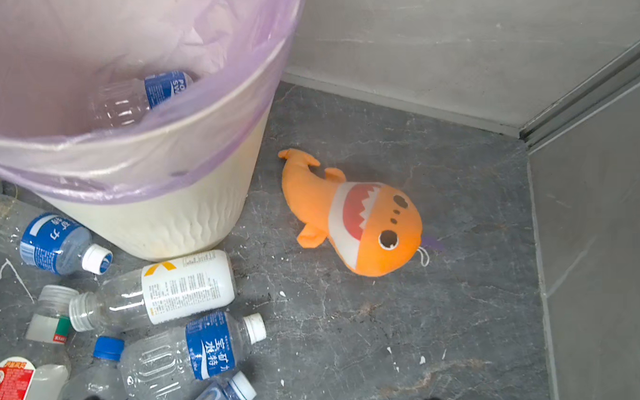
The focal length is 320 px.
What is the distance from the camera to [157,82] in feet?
1.170

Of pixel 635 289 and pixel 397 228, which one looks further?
pixel 635 289

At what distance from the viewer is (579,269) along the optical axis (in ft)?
1.837

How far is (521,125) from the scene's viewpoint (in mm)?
678

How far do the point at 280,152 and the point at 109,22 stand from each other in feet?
0.873

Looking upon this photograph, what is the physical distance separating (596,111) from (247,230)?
22.58 inches

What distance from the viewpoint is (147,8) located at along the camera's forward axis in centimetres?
33.4

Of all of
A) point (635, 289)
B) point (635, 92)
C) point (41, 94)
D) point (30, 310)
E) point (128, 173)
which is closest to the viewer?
point (128, 173)

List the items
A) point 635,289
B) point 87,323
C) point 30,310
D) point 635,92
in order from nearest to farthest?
point 87,323 < point 30,310 < point 635,289 < point 635,92

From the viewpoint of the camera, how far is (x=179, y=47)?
0.373 m

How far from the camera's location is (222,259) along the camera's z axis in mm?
362

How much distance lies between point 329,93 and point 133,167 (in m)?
0.465

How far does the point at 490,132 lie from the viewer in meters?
0.645

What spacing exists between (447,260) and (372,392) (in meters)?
0.218

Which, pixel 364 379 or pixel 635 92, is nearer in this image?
pixel 364 379

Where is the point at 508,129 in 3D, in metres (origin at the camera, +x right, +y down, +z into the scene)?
(0.336, -0.116, 0.672)

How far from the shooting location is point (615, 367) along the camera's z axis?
48.4cm

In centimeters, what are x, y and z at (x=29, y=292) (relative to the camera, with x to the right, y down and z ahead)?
(-37.0, 11.0, 33.8)

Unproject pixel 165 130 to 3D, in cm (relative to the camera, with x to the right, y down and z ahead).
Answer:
(-7.8, -3.2, 15.0)

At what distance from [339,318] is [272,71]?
0.337 meters

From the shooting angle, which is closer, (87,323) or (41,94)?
(41,94)

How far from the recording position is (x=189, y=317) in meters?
0.380

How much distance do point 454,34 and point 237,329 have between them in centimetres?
49.3
